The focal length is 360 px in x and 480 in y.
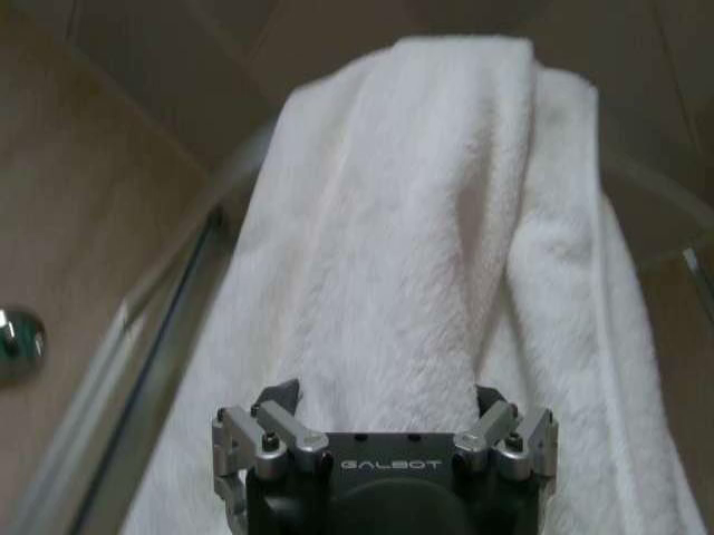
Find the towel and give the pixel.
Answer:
(446, 245)

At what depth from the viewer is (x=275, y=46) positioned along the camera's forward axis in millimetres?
735

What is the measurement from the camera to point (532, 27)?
0.628 metres

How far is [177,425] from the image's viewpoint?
0.217m

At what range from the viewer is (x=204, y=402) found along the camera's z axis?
217mm

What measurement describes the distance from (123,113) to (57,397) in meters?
0.501

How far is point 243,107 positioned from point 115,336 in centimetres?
44.7

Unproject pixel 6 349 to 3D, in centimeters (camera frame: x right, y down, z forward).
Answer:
(-57.7, 9.9, 58.9)

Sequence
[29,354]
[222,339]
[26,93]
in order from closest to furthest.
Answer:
[222,339] < [29,354] < [26,93]

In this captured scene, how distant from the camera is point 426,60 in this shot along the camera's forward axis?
308 mm

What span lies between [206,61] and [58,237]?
0.393 metres

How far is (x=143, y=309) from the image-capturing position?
0.695 meters

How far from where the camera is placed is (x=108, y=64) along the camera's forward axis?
824mm

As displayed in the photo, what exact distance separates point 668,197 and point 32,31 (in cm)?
112.5

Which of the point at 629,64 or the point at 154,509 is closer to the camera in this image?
the point at 154,509

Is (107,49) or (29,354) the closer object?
(29,354)

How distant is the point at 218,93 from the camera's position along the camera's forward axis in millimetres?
819

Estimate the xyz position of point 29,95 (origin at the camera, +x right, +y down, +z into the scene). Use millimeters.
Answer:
(-670, -262, 734)
